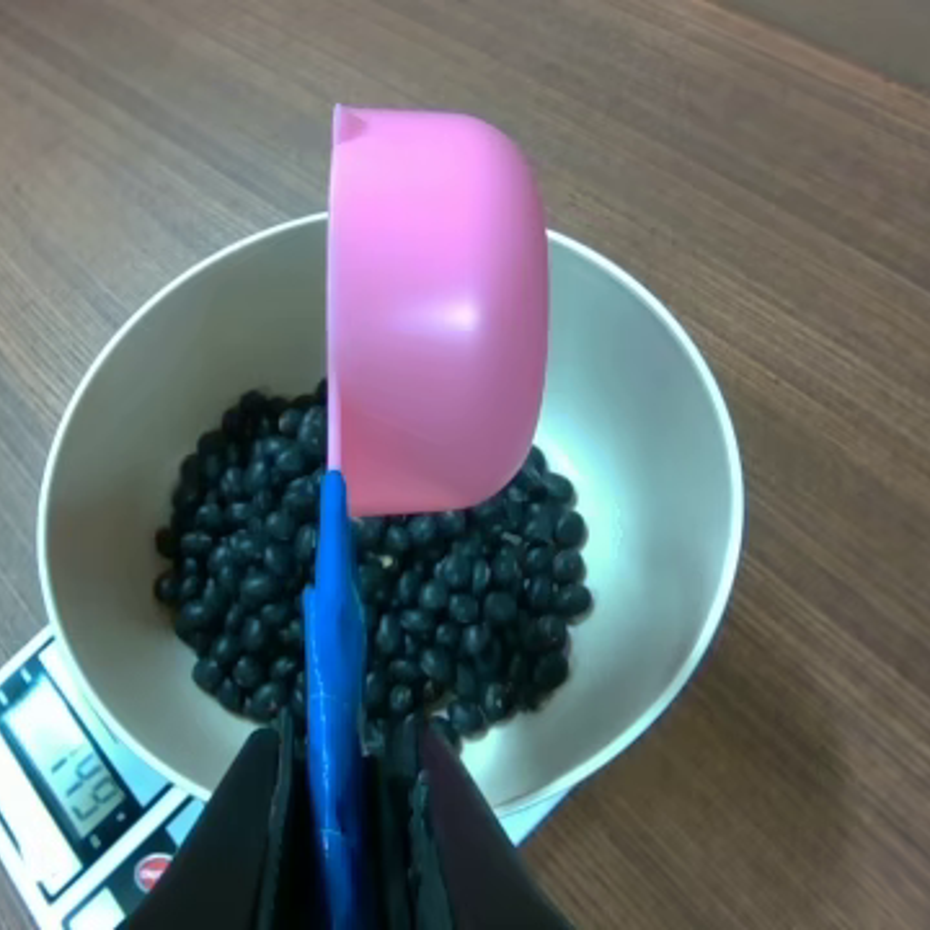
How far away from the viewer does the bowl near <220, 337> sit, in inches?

The bowl near <220, 337> sits about 9.9 in away.

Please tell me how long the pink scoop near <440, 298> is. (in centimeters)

It measures roughly 6.9 cm.

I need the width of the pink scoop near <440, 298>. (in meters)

It's about 0.035 m across.

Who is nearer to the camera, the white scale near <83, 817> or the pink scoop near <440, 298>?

The pink scoop is nearer.

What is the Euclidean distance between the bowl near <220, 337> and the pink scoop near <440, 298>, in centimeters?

They're about 13.5 cm apart.

